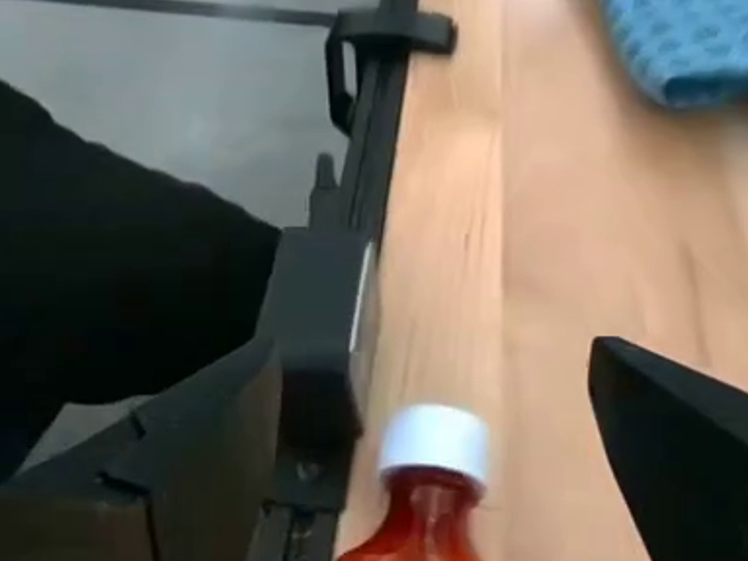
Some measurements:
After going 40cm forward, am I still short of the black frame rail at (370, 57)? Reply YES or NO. NO.
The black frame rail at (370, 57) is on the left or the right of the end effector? Left.
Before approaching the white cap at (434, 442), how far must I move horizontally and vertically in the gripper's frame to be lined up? Right 0.005m, then down 0.047m.
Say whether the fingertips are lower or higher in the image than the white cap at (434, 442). Higher.
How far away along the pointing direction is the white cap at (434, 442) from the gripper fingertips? 0.040m.
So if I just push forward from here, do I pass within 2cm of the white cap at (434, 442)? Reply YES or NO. NO.
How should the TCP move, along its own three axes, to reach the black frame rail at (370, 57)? Left 0.013m, then up 0.037m, then forward 0.220m.
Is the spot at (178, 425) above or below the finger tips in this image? Below.
